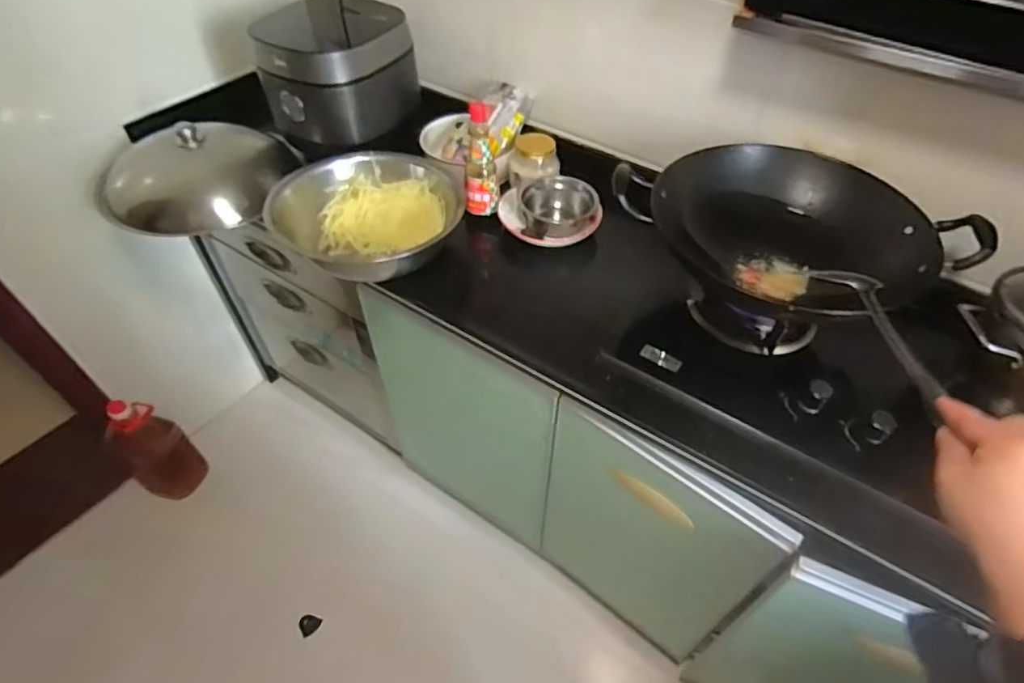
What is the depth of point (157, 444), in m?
1.450
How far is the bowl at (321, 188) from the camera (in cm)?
104.2
